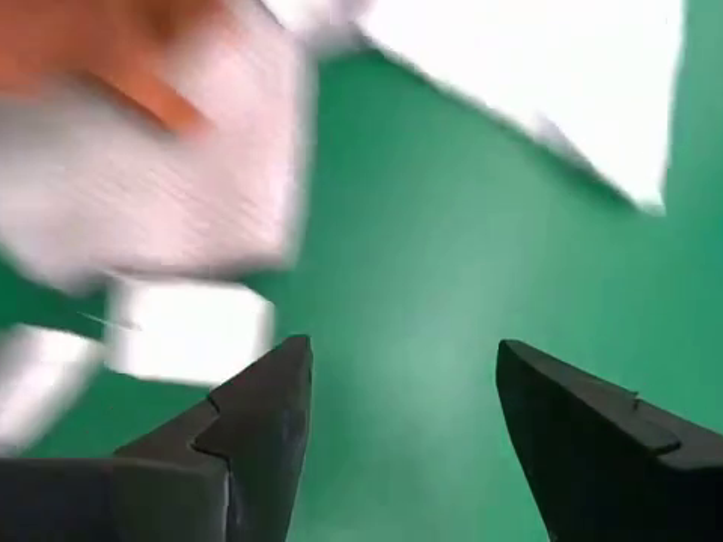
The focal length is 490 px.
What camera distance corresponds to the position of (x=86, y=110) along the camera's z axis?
0.609 feet

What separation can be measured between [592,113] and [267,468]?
24.0 centimetres

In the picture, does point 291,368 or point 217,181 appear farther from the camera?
point 217,181

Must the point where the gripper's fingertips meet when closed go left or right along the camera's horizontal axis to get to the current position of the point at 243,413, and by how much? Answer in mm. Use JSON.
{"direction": "left", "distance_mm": 26}

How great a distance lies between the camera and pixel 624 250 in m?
0.233

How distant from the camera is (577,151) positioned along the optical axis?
0.790ft

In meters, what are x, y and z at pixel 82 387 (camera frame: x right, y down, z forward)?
(-0.101, 0.042, 0.174)

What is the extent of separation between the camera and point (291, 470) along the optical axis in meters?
0.088

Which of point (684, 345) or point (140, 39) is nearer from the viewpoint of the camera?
point (140, 39)

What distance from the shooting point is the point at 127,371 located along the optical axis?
0.177 m

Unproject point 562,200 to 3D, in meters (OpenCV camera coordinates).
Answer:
(0.096, -0.033, 0.233)

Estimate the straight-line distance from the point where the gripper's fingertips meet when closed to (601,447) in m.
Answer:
0.048

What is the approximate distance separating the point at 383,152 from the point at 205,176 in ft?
0.258

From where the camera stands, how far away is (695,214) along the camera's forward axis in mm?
247

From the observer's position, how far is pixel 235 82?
204 mm

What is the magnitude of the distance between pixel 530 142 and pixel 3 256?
232mm

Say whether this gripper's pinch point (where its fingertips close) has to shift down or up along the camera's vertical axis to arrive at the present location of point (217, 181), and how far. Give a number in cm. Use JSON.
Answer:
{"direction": "up", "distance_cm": 5.5}

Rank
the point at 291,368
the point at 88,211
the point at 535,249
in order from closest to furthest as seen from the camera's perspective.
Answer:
1. the point at 291,368
2. the point at 88,211
3. the point at 535,249

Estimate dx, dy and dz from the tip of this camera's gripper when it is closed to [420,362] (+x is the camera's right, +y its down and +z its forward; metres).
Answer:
(0.015, 0.018, 0.091)

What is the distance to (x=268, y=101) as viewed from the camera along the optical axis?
20.6 centimetres

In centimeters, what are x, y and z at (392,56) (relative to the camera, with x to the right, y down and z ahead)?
(1.5, -10.3, 23.3)

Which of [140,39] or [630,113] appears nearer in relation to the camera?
[140,39]

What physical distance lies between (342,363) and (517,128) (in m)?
0.143

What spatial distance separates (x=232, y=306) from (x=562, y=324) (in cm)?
14.2

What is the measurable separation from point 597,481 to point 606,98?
0.231 metres

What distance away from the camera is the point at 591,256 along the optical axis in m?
0.228

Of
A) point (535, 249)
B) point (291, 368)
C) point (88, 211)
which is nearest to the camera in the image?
point (291, 368)
